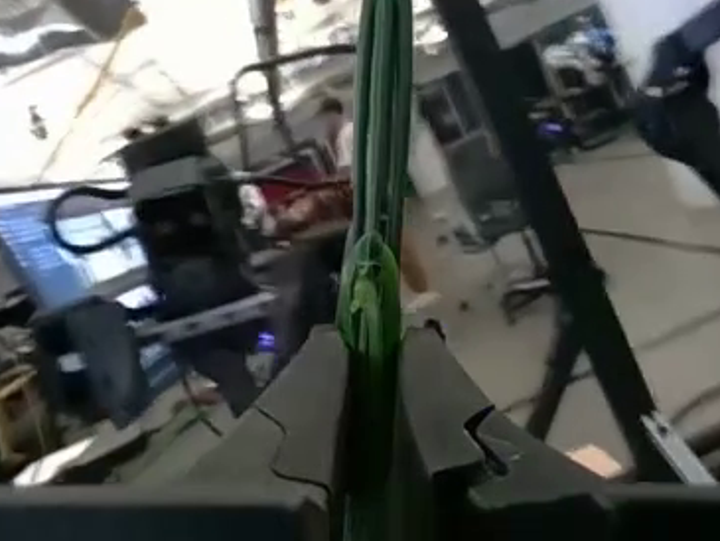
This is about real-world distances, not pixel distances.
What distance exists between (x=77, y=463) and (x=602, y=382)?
37.38 inches

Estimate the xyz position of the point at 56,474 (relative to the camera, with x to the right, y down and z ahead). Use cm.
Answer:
(-55.3, 37.2, 112.3)

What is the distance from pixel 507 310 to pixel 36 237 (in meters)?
3.440

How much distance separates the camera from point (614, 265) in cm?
417.4

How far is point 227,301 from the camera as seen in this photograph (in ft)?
1.117

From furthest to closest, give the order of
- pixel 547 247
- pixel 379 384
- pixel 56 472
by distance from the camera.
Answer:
pixel 56 472, pixel 547 247, pixel 379 384

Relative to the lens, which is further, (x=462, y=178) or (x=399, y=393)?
(x=462, y=178)

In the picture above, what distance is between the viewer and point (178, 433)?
116.2 centimetres

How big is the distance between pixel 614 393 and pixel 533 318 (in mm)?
3165

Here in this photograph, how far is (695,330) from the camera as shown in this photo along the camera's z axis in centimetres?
298.0

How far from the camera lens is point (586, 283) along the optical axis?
0.667m

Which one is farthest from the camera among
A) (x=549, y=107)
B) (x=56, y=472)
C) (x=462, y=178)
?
(x=549, y=107)

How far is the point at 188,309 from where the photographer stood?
337 millimetres

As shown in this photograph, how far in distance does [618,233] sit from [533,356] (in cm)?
179.9

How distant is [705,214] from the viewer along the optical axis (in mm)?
4328

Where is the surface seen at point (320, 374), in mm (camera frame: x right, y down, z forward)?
(-5, 14, 85)

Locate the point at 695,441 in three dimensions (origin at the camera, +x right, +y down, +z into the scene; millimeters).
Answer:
(376, 192, 768)

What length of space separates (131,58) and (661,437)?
3929 millimetres

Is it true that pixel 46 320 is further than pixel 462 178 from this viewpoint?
No

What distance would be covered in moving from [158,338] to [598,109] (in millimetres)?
5783

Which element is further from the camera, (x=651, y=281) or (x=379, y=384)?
(x=651, y=281)

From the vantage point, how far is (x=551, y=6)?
5174 millimetres

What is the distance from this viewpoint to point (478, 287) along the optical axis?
4.410m
